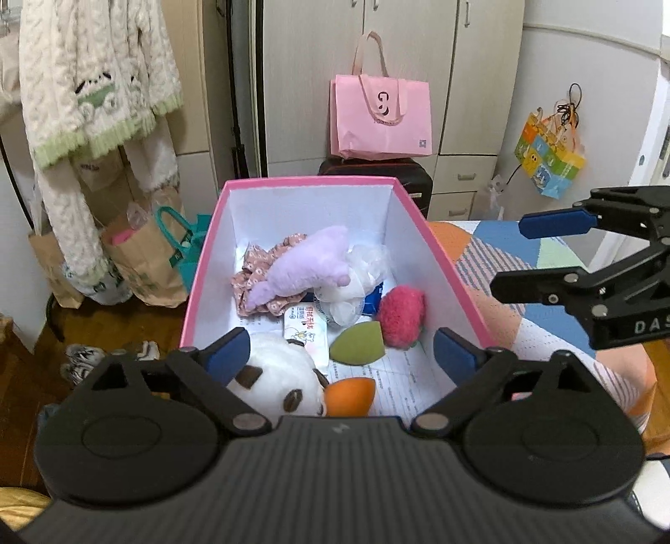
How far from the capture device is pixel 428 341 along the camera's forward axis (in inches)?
11.49

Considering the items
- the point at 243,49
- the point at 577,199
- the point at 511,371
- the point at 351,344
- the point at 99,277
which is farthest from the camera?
the point at 243,49

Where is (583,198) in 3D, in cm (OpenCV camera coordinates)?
(84.9, -20.8, 82.0)

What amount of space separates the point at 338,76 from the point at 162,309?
109.2 cm

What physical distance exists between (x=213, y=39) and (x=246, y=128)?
0.41 metres

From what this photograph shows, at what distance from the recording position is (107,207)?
38.83 inches

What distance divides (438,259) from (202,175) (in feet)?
3.54

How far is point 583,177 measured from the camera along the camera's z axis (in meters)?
0.81

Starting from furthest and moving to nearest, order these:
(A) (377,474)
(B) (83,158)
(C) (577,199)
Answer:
(C) (577,199) > (B) (83,158) > (A) (377,474)

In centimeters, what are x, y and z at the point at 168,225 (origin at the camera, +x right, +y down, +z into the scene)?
(-55.2, -10.6, 91.0)

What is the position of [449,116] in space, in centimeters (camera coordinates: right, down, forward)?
(43.4, -55.5, 108.0)

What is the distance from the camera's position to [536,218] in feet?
0.60

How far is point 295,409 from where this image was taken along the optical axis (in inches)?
7.76

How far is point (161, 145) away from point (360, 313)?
97.9cm

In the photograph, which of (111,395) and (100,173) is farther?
(100,173)

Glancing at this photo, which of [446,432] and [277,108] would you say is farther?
[277,108]

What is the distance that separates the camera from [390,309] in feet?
0.98

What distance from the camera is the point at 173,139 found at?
0.97 meters

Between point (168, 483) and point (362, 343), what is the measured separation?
0.840ft

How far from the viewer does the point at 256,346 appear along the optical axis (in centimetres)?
21.6

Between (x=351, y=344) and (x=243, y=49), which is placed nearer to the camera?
(x=351, y=344)

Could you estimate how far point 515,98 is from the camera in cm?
107.1

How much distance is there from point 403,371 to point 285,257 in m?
0.16
